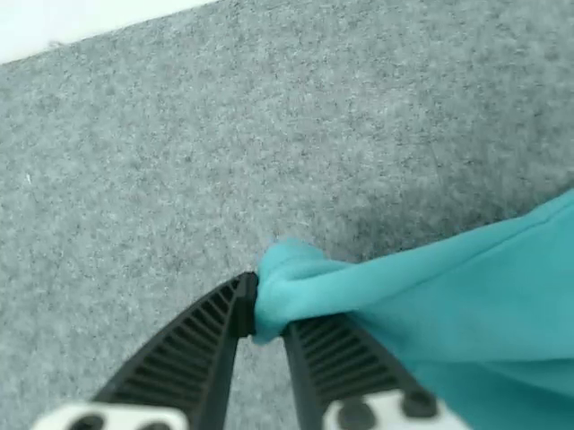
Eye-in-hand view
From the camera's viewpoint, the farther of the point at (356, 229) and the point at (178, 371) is the point at (356, 229).
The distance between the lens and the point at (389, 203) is 17 cm.
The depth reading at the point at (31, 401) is 19 cm.
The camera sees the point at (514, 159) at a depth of 17 cm.
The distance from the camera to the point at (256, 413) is 17 cm.
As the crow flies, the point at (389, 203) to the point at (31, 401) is 19 cm.
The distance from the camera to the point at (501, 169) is 17 cm.
